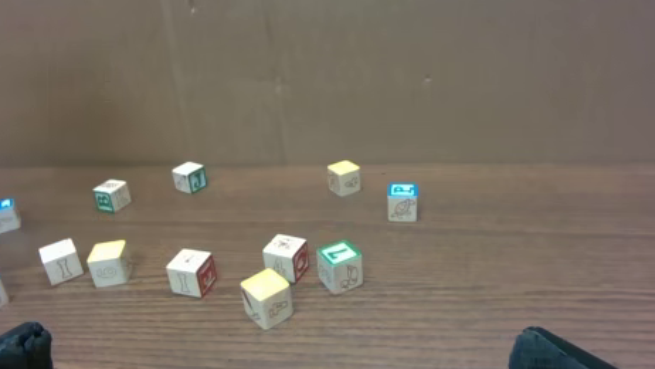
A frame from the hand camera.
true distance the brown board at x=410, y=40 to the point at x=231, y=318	38.7 cm.
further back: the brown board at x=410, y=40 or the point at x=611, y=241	The brown board at x=410, y=40.
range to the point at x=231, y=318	37.3 cm.
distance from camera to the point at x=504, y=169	59.2 cm.
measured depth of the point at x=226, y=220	52.2 cm.
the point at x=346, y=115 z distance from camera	61.6 cm.
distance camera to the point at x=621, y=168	57.4 cm.
